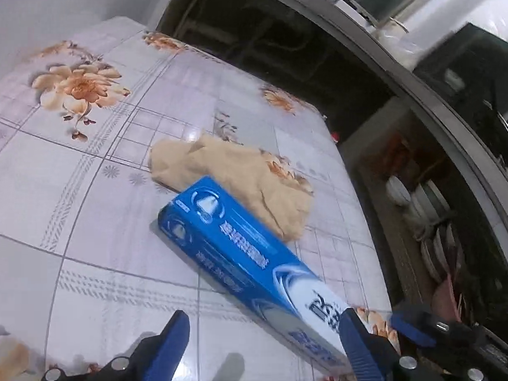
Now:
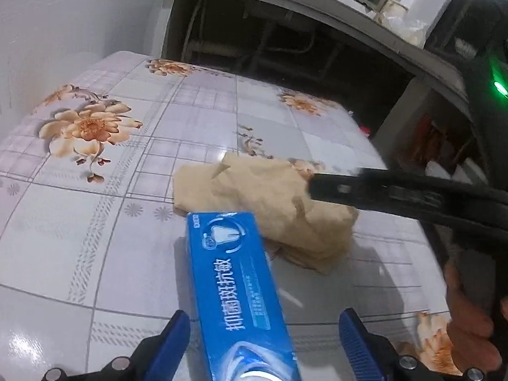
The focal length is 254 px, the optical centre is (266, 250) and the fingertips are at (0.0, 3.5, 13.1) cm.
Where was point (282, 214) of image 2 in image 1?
[244, 197]
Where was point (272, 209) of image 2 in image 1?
[237, 190]
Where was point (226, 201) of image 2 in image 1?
[196, 176]
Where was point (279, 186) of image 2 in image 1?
[247, 171]
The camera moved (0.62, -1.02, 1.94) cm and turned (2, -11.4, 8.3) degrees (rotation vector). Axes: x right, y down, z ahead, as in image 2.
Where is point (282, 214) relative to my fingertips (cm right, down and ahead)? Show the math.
Match in image 1: (244, 197)
Lens distortion: small
Corrected for the turn = (244, 197) rotated by (-2, 11.4, -8.3) degrees = (288, 206)
Disparity in y = 206 - 214 = -8 px, too small to triangulate
Depth ≈ 18.3 cm
Right of the camera = (x - centre x) * depth / focal length = (282 - 266) * 18.3 / 254 = 1.2 cm
Down from the camera = (y - centre y) * depth / focal length = (214 - 250) * 18.3 / 254 = -2.6 cm
From the fingertips = (right, down, depth) - fingertips = (1.2, -2.6, 18.3) - (0.0, 3.5, 13.1) = (1.2, -6.1, 5.2) cm
Would closing now pinch that exact spot? no
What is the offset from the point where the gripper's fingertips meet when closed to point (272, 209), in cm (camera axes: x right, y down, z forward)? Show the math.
Match in image 1: (237, 190)
Lens distortion: small
Corrected for the turn = (237, 190) rotated by (-2, 11.4, -8.3) degrees = (280, 201)
Disparity in x = 280 - 272 = 8 px, too small to triangulate
Depth ≈ 18.2 cm
Right of the camera = (x - centre x) * depth / focal length = (272 - 266) * 18.2 / 254 = 0.4 cm
Down from the camera = (y - centre y) * depth / focal length = (209 - 250) * 18.2 / 254 = -2.9 cm
From the fingertips = (right, down, depth) - fingertips = (0.4, -2.9, 18.2) - (0.0, 3.5, 13.1) = (0.4, -6.4, 5.1) cm
Would closing now pinch that exact spot? no
